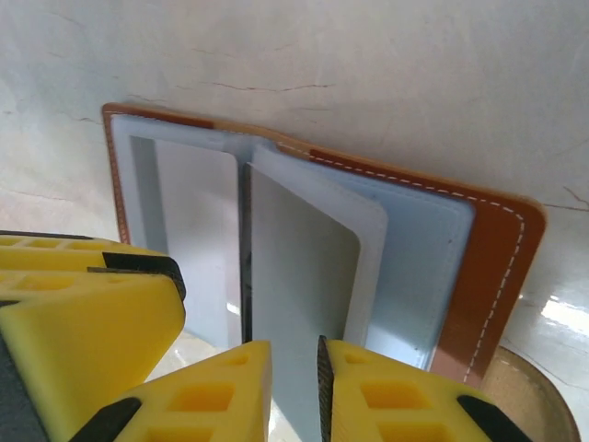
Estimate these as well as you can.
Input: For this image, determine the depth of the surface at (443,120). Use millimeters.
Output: 91 millimeters
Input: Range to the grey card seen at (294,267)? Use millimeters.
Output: 99 millimeters
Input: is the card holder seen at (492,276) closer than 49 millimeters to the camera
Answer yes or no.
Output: No
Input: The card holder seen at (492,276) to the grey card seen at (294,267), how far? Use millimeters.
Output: 48 millimeters
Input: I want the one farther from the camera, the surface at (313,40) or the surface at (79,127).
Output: The surface at (79,127)
